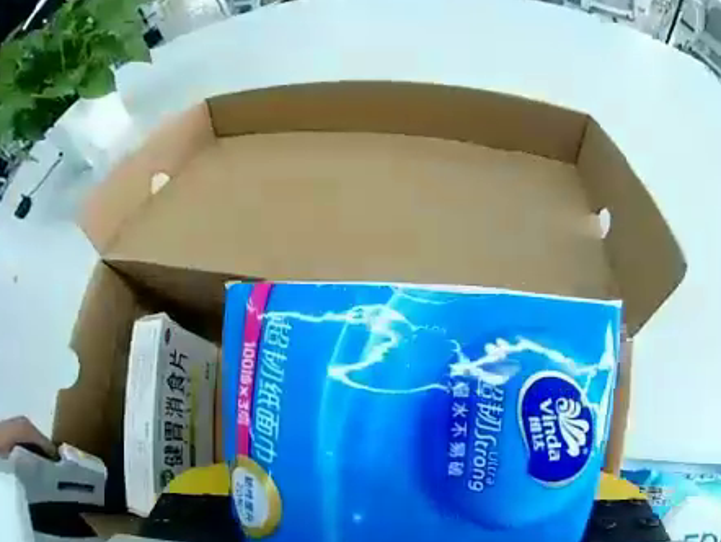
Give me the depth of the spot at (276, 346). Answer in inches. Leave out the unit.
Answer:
2.6
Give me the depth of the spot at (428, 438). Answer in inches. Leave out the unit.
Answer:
2.2
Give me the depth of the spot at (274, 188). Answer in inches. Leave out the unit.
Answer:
7.6
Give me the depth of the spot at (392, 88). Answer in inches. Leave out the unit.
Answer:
8.3
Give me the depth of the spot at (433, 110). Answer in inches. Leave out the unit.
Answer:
8.4
